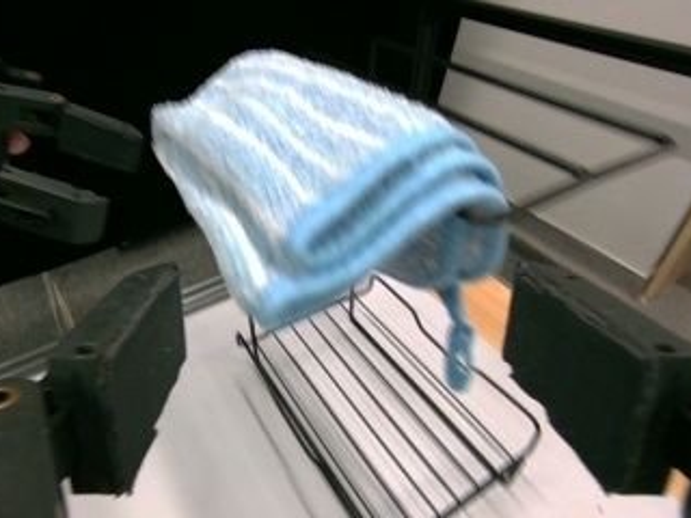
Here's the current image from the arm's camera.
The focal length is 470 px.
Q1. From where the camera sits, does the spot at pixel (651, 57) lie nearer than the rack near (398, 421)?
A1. No.

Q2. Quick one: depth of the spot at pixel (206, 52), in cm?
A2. 117.3 cm.

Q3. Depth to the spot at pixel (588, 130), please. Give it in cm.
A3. Close to 132.3 cm.

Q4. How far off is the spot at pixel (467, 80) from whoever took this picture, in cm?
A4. Roughly 156.7 cm from the viewpoint.

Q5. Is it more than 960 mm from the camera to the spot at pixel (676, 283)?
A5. Yes.

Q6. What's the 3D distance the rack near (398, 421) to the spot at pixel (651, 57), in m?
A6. It comes to 0.868 m.

